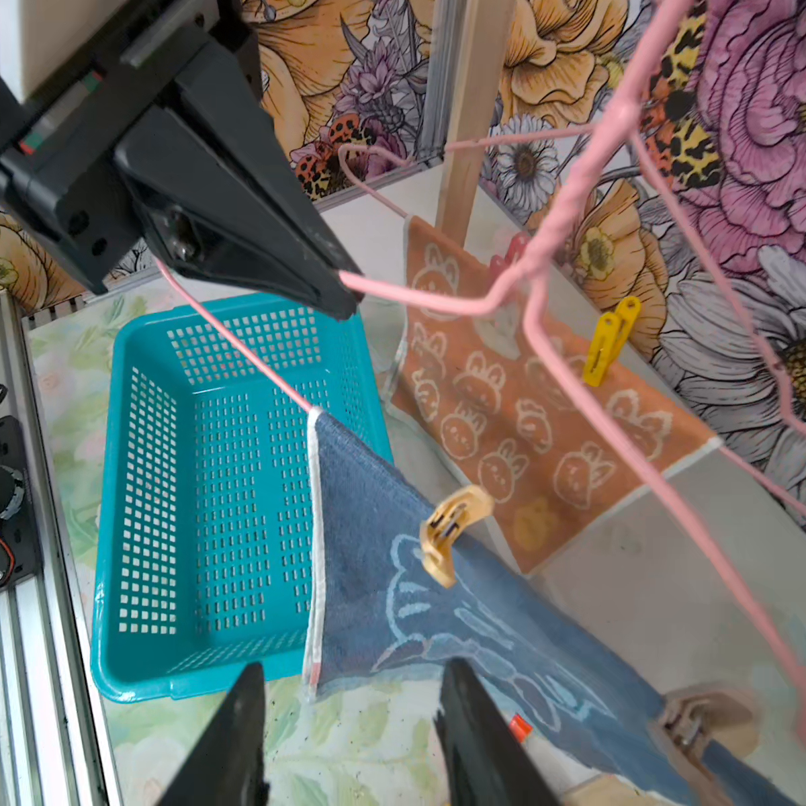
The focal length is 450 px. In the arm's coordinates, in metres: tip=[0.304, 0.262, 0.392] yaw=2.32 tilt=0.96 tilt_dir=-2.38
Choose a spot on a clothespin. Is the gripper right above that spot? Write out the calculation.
Clothespin: at (614, 326)
Where the gripper would land: (364, 685)
Offset right in the picture ≈ 0.148 m
Offset up in the picture ≈ 0.172 m
Picture right, in the arm's axes = (cos(yaw), sin(yaw)) = (cos(2.32), sin(2.32)) = (-0.681, 0.732)
Picture up, in the arm's axes = (-sin(yaw), cos(yaw)) = (-0.732, -0.681)
Move = offset right × picture right + offset up × picture up = 0.148 × (-0.681, 0.732) + 0.172 × (-0.732, -0.681) = (-0.227, -0.009) m
Goal = tip + move = (0.304, 0.262) + (-0.227, -0.009) = (0.077, 0.253) m
Distance to move = √((-0.227)² + (-0.009)²) = 0.227 m
Lined up (within 0.02 m)? 0.227 ≥ 0.02, so no
